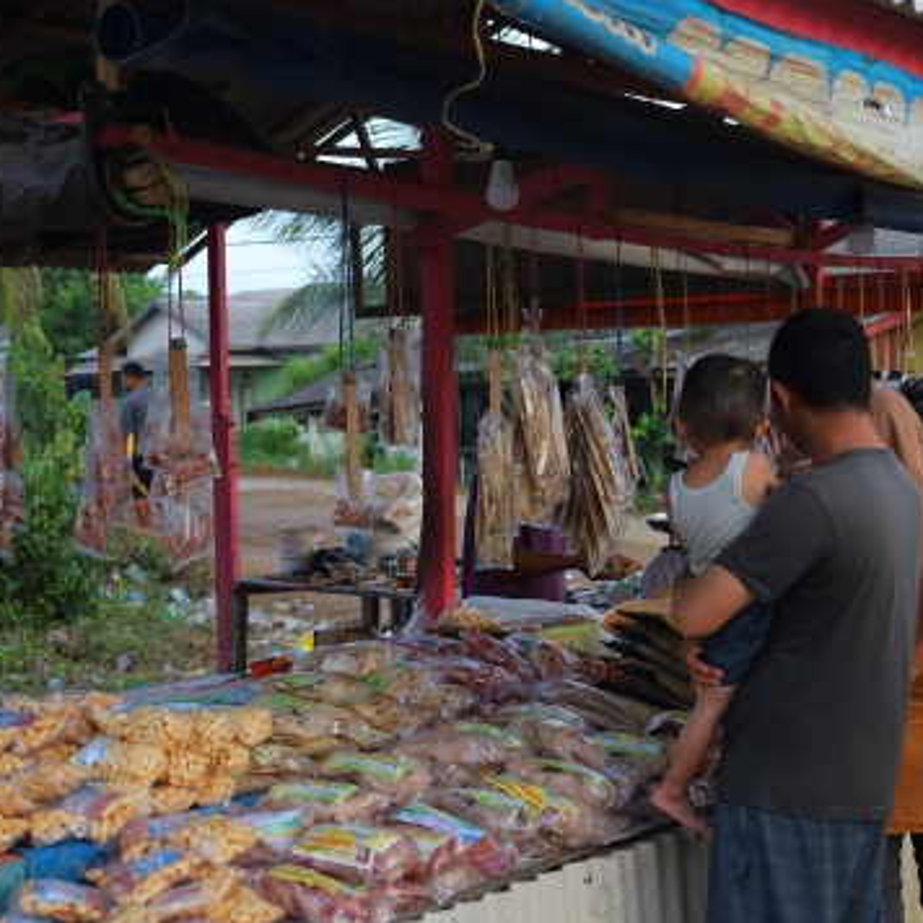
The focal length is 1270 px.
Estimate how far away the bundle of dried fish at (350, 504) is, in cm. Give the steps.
Opposite edges: (344, 467), (344, 528)
Actual size: about 19.0 cm
Apparent size = 528 - 467 = 61 px
Distance from the camera = focal length * actual size / apparent size = 1270 * 19.0 / 61 = 395.6 cm
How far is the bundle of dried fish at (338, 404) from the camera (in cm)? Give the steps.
Opposite edges: (341, 374), (341, 430)
Actual size: about 17.2 cm
Apparent size = 430 - 374 = 56 px
Distance from the camera = focal length * actual size / apparent size = 1270 * 17.2 / 56 = 390.1 cm
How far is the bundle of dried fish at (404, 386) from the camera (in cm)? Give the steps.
Opposite edges: (401, 324), (401, 445)
Actual size: about 37.4 cm
Apparent size = 445 - 324 = 121 px
Distance from the camera = focal length * actual size / apparent size = 1270 * 37.4 / 121 = 392.5 cm
